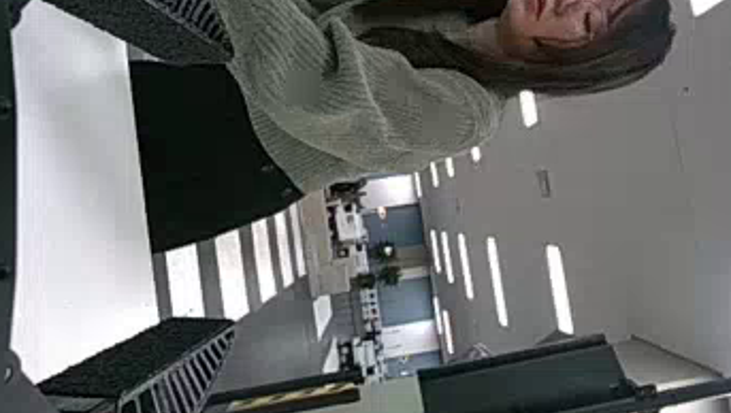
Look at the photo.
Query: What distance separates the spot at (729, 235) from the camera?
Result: 2.00 meters
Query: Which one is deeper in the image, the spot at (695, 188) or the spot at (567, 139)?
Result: the spot at (567, 139)
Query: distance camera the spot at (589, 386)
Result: 1.58 meters
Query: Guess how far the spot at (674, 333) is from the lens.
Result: 2.54 meters
